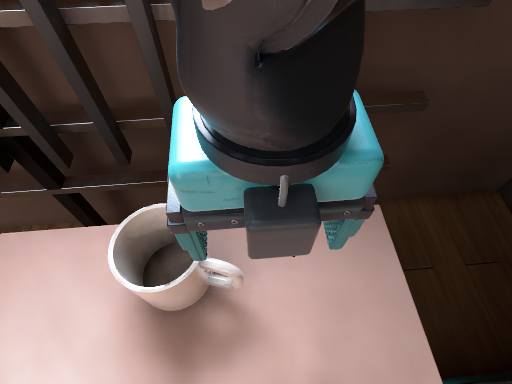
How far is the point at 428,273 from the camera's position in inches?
41.72

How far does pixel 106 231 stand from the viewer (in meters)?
0.35

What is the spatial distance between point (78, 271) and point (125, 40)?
0.47m

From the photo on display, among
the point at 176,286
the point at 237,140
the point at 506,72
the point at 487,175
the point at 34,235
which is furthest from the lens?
the point at 487,175

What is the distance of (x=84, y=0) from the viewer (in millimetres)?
450

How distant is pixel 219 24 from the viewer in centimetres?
7.0

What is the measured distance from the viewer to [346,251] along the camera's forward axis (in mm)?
340

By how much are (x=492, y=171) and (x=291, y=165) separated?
52.10 inches

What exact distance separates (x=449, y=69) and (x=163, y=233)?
76.1 cm

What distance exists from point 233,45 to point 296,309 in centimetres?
28.3

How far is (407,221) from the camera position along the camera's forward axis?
1.17 meters

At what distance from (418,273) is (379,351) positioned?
0.90 m

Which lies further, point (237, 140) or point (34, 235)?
point (34, 235)

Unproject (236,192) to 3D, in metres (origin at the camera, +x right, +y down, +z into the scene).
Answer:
(-0.009, 0.000, 0.138)

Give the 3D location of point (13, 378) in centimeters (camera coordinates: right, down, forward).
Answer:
(-21.7, 16.7, 27.4)

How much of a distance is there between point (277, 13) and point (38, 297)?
36.7 cm

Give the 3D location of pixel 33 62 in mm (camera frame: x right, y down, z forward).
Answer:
(-448, -261, 618)

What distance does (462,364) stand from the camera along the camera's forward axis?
911mm

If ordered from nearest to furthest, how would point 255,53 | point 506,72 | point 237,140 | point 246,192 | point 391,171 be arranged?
point 255,53
point 237,140
point 246,192
point 506,72
point 391,171

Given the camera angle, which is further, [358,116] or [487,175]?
[487,175]

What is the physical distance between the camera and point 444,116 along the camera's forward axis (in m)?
0.86

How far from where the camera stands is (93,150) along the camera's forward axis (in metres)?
0.84

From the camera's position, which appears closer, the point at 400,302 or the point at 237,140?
the point at 237,140
